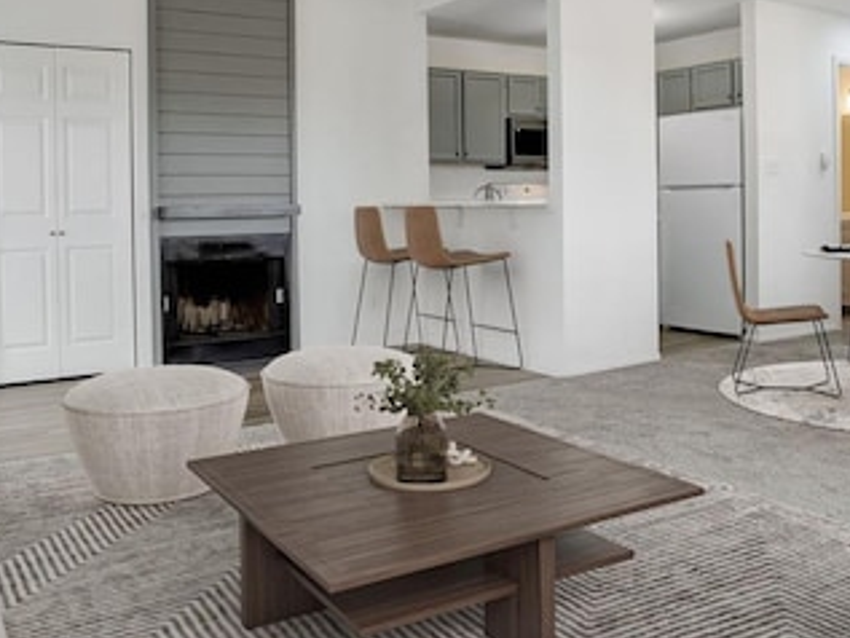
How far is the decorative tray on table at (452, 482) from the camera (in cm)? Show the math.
Opposite edges: (367, 471), (491, 474)
Real size ≈ 31.4 cm
Apparent size = √((491 − 367)² + (474 − 471)²) = 124 px
Focal length ≈ 890 px
Distance from the camera = focal length × real size ÷ apparent size = 890 × 31.4 ÷ 124 = 225.4 cm
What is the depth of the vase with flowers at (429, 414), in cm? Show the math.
Opposite edges: (430, 346), (430, 484)
Real size ≈ 34.4 cm
Apparent size = 484 − 346 = 138 px
Distance from the camera = focal length × real size ÷ apparent size = 890 × 34.4 ÷ 138 = 221.9 cm
